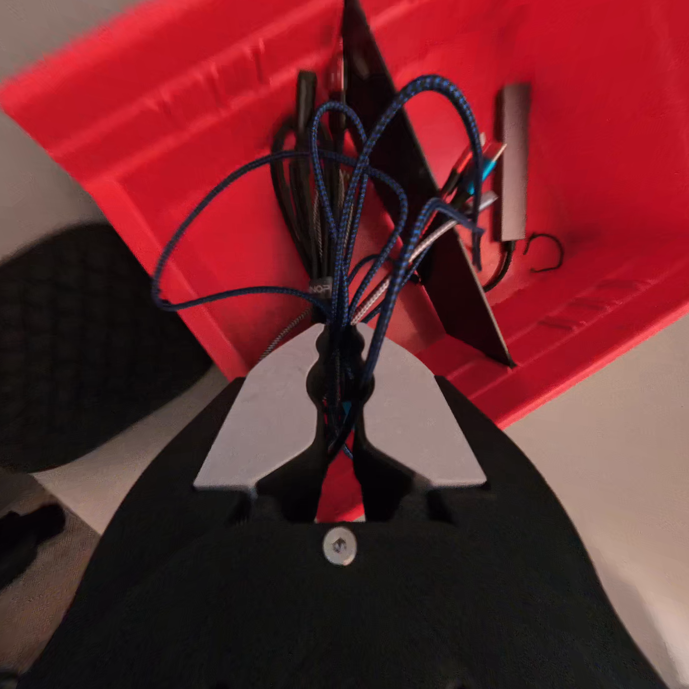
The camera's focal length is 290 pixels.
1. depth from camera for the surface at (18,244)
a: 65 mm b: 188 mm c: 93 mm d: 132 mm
b
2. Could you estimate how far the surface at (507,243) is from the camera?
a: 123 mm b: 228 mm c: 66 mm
b
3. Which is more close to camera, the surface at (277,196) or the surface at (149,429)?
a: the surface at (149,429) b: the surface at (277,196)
b
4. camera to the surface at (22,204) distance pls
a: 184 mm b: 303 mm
a
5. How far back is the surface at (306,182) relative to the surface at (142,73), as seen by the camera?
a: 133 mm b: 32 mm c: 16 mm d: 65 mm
d
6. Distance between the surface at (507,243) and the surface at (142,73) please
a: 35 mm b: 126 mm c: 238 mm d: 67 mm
c
